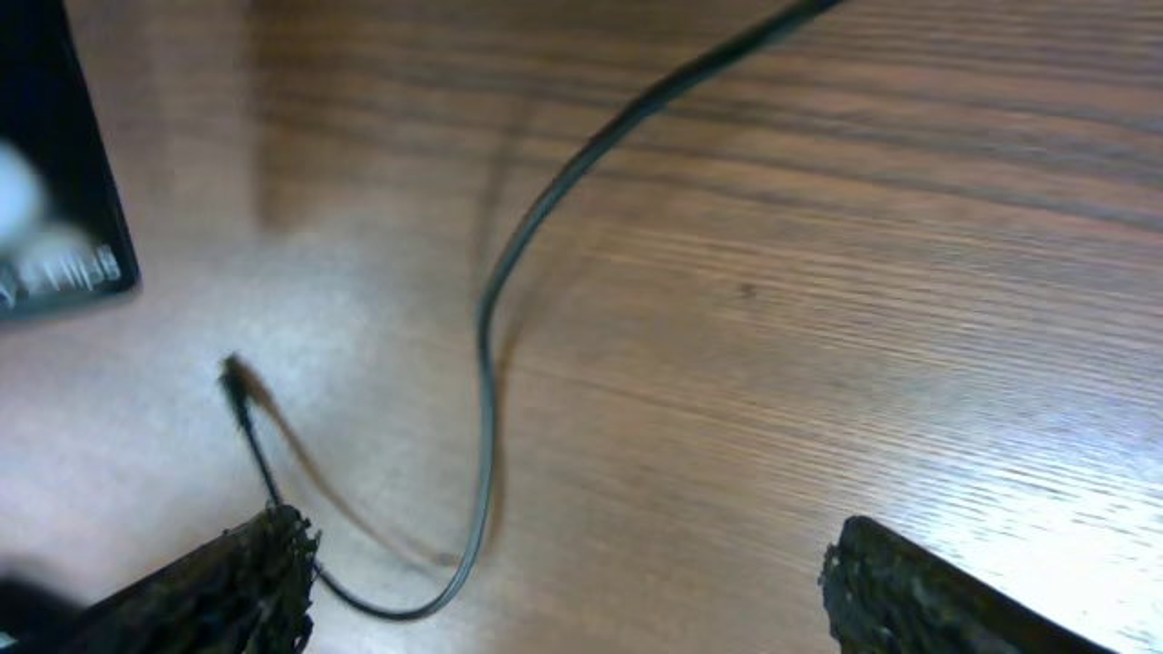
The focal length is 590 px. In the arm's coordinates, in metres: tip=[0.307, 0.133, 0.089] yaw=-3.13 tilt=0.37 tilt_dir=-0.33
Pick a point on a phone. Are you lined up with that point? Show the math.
Phone: pixel (66, 251)
Spot straight below the gripper: (686, 346)
Gap right in the image ≈ -0.191 m
Gap up in the image ≈ 0.026 m
Image right, in the arm's axes = (cos(yaw), sin(yaw)) = (cos(-3.13), sin(-3.13)) = (-1.000, -0.012)
Image up, in the arm's axes = (-sin(yaw), cos(yaw)) = (0.012, -1.000)
Move = gap right × image right + gap up × image up = -0.191 × (-1.000, -0.012) + 0.026 × (0.012, -1.000) = (0.191, -0.024) m
Goal = tip + move = (0.307, 0.133) + (0.191, -0.024) = (0.498, 0.109) m
Distance to move = √(0.191² + (-0.024)²) = 0.193 m
Lined up (within 0.02 m)? 0.193 ≥ 0.02, so no
